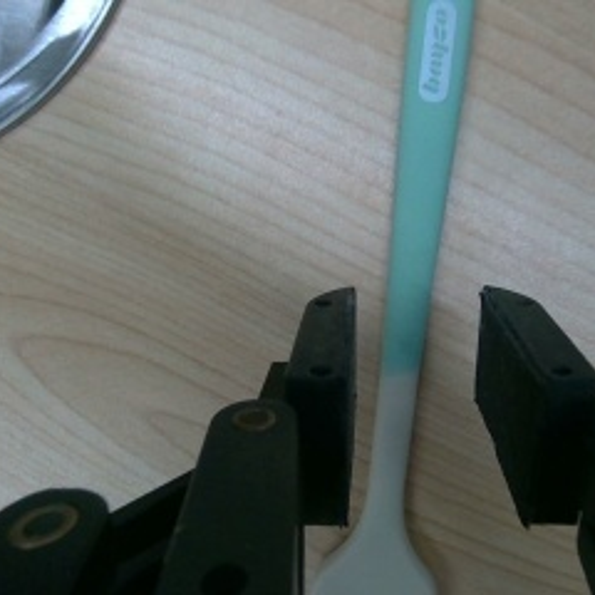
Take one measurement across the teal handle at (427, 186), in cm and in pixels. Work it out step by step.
Physical size ≈ 1.3 cm
Endpoints: (395, 183), (447, 188)
Size in the image = √((447 − 395)² + (188 − 183)²) = 52 px
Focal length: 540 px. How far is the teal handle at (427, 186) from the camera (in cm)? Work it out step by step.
Depth = focal length × physical size / size in the image = 540 × 1.3 / 52 = 13.5 cm
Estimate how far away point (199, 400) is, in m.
0.137
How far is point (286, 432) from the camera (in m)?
0.067
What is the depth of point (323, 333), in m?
0.086
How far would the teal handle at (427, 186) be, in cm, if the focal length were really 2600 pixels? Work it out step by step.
Depth = focal length × physical size / size in the image = 2600 × 1.3 / 52 = 65.0 cm
